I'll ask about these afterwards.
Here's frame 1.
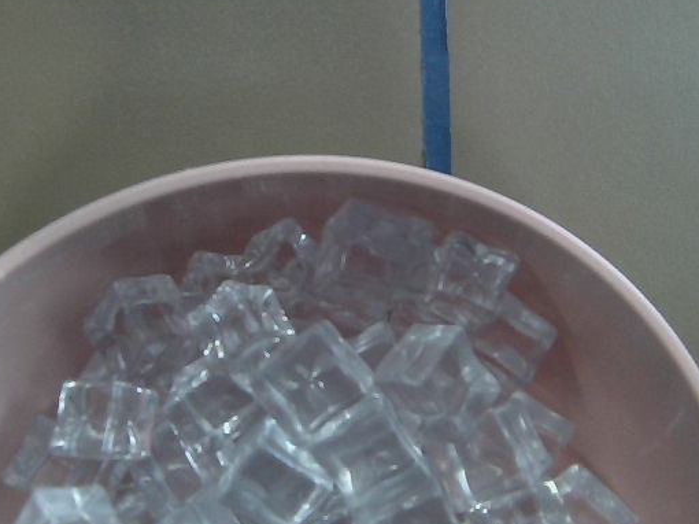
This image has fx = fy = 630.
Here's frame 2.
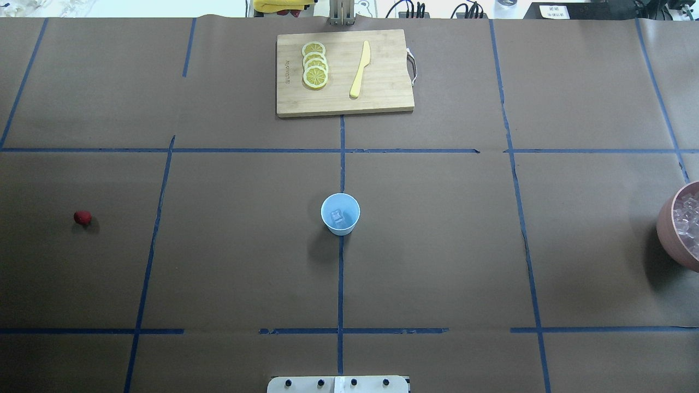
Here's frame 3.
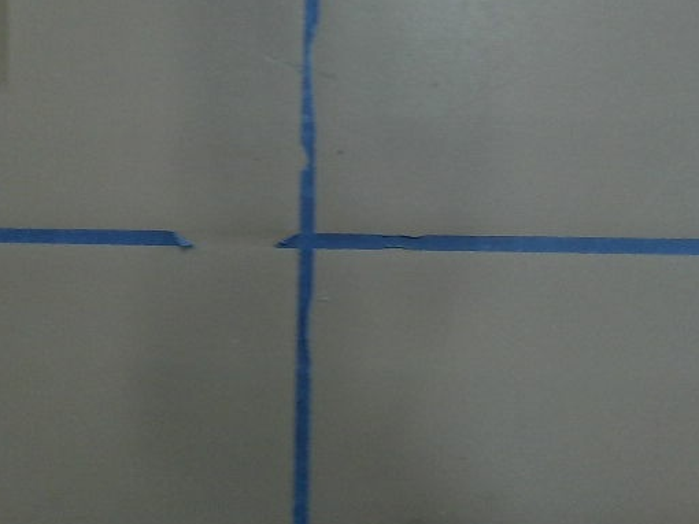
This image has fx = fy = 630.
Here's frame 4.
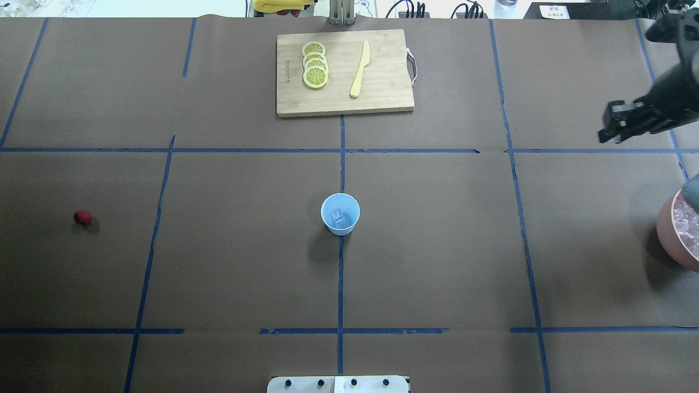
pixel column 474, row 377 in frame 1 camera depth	0.169 m
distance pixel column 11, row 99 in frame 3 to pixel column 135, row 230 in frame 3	0.124 m
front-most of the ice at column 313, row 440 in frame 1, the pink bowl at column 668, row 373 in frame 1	the pink bowl
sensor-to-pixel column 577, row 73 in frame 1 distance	0.234 m
